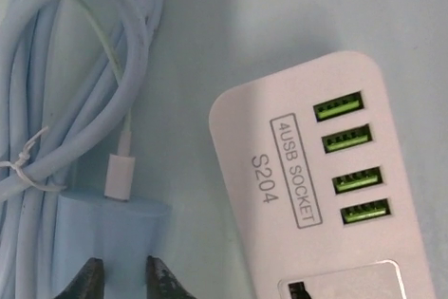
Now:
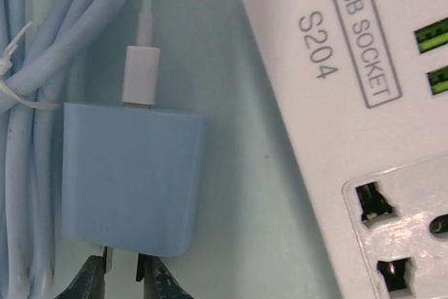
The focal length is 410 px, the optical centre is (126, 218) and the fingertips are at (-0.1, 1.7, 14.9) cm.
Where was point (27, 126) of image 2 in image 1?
[37, 205]
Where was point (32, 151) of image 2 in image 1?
[41, 224]
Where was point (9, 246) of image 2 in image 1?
[17, 296]
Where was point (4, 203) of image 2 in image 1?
[14, 264]
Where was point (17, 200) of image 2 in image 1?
[27, 261]
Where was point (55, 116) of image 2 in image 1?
[56, 201]
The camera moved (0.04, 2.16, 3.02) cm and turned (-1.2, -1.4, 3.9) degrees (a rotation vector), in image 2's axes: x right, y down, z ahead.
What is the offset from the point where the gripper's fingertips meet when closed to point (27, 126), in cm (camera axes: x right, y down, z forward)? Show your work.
In image 1: (37, 205)
Lens distortion: small
Corrected for the turn = (37, 205) rotated by (1.2, 1.4, -3.9) degrees = (46, 202)
Parallax in y = 202 - 126 = 76 px
Pixels from centre = 202 - 218 = -16 px
Depth = (focal length * move down - pixels from centre * move ahead) / parallax = (410 * 2.16 - (-16) * 3.02) / 76 = (885.6 - (-48.32)) / 76 = 933.92 / 76 = 12.3 cm
Right of the camera = (x - centre x) * depth / focal length = (27 - 126) * 12.3 / 410 = -3.0 cm
Down from the camera = (y - centre y) * depth / focal length = (126 - 218) * 12.3 / 410 = -2.8 cm
From the fingertips = (right, down, depth) - fingertips = (-3.0, -2.8, 12.3) - (-0.1, 1.7, 14.9) = (-2.9, -4.5, -2.6) cm
Between the fingers? no
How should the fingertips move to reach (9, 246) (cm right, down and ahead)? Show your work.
In image 1: (17, 296)
Lens distortion: small
Corrected for the turn = (17, 296) rotated by (1.2, 1.4, -3.9) degrees = (33, 294)
Parallax in y = 294 - 246 = 48 px
Pixels from centre = 294 - 218 = 76 px
Depth = (focal length * move down - pixels from centre * move ahead) / parallax = (410 * 2.16 - 76 * 3.02) / 48 = (885.6 - 229.52) / 48 = 656.08 / 48 = 13.7 cm
Right of the camera = (x - centre x) * depth / focal length = (9 - 126) * 13.7 / 410 = -3.9 cm
Down from the camera = (y - centre y) * depth / focal length = (246 - 218) * 13.7 / 410 = 0.9 cm
From the fingertips = (right, down, depth) - fingertips = (-3.9, 0.9, 13.7) - (-0.1, 1.7, 14.9) = (-3.8, -0.8, -1.2) cm
Between the fingers? maybe
